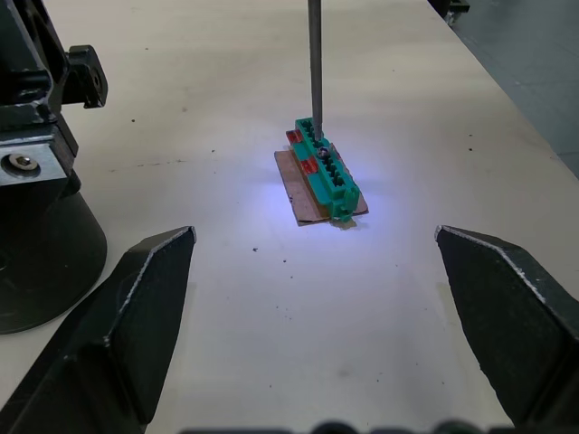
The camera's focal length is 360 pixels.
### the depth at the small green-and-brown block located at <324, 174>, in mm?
135 mm

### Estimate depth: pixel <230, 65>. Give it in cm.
21.2 cm

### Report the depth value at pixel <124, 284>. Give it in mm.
67 mm

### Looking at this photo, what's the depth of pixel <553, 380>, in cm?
6.1 cm

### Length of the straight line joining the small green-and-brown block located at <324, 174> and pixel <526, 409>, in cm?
9.2 cm

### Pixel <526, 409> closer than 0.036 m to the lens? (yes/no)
no

